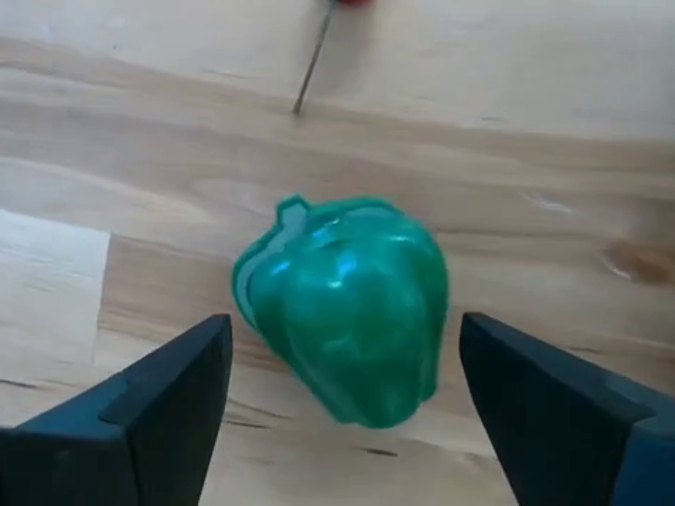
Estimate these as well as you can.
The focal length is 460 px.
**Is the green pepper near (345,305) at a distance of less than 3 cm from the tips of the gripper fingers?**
Yes

